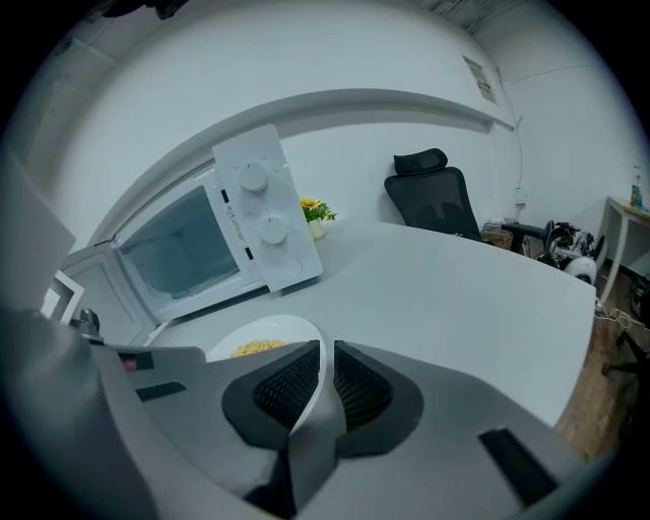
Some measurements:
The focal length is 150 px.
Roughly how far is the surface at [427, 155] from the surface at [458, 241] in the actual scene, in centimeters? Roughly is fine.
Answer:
89 cm
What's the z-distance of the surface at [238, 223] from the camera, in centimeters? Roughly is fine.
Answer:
19 cm
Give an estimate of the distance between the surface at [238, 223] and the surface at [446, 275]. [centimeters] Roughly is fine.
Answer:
29 cm
